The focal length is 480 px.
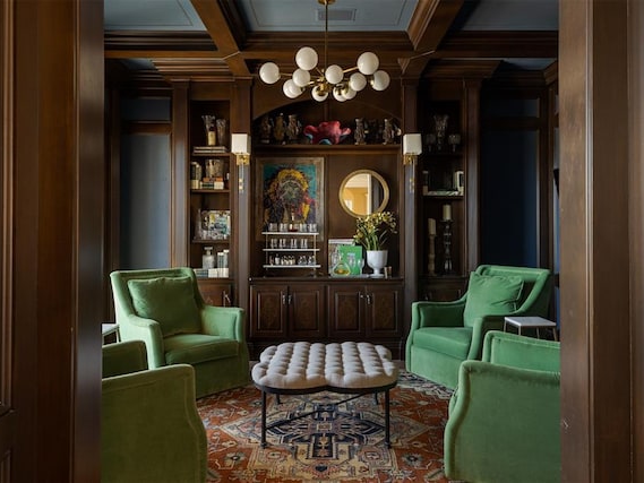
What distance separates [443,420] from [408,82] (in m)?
3.38

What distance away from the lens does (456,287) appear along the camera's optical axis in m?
5.06

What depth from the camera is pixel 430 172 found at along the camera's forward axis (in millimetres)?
5387

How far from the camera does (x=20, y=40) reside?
128 cm

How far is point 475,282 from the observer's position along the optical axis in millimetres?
4295

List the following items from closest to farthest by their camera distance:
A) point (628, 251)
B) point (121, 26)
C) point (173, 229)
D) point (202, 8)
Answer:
1. point (628, 251)
2. point (202, 8)
3. point (121, 26)
4. point (173, 229)

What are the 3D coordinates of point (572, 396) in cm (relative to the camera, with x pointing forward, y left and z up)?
(143, -75, -46)

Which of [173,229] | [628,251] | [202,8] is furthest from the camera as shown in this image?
[173,229]

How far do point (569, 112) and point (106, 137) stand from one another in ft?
16.2

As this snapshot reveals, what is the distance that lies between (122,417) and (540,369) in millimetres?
1839

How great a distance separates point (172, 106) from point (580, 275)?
4.82 m

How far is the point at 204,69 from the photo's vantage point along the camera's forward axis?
502 centimetres

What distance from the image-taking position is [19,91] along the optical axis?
128 cm

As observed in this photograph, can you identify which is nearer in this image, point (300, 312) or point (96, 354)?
point (96, 354)

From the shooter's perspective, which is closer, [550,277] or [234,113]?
[550,277]

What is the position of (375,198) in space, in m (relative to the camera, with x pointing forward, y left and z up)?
(5.41, -0.60, 0.49)

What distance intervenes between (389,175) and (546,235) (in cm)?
183

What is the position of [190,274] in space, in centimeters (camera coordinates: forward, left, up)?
(430, 117, -29)

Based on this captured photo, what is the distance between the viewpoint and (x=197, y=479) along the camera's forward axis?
7.20 ft

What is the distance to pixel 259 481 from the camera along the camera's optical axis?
2.49 metres

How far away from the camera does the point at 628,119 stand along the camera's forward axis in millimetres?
1312

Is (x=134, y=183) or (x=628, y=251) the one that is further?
(x=134, y=183)

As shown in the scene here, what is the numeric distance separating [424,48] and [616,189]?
133 inches
